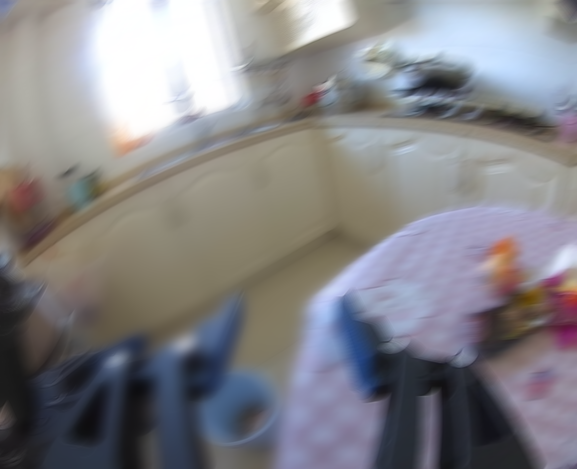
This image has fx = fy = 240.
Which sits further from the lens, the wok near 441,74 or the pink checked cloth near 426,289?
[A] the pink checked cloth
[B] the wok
B
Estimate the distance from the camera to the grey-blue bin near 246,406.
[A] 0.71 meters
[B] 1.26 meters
A
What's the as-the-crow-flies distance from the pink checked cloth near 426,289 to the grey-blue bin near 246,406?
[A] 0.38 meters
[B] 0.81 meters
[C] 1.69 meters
B
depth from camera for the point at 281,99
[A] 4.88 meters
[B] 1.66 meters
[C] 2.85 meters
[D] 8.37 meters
B
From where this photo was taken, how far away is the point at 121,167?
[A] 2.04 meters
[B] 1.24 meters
B
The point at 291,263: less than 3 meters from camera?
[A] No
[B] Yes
B
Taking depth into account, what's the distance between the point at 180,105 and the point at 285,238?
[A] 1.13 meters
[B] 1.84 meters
A
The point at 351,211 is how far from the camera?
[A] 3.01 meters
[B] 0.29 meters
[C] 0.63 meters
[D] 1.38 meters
D
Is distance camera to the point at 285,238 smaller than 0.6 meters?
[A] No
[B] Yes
A
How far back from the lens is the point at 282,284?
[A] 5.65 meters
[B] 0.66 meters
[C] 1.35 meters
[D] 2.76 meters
C
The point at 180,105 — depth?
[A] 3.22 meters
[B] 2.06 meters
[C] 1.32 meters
C
